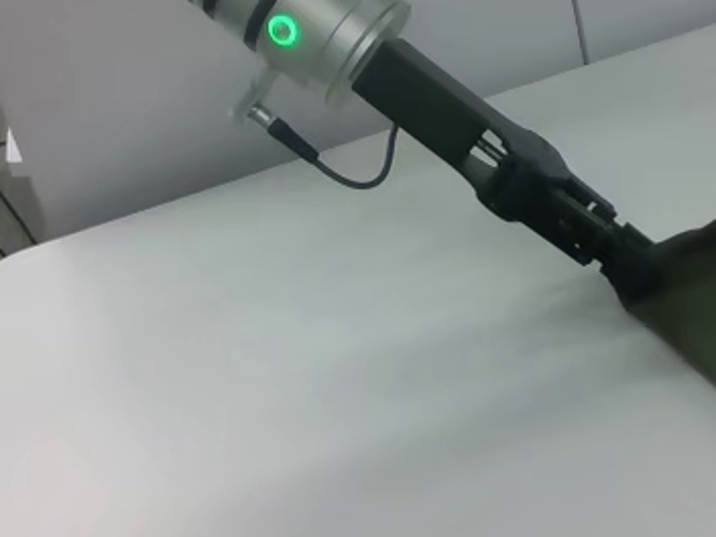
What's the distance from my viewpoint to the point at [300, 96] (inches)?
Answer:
approx. 33.4in
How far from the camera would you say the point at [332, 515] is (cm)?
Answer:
approx. 47.2cm
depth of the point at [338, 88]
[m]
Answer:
approx. 0.487m
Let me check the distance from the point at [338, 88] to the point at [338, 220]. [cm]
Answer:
approx. 25.4cm
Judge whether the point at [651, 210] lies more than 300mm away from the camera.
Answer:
yes
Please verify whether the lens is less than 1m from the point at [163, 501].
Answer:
yes
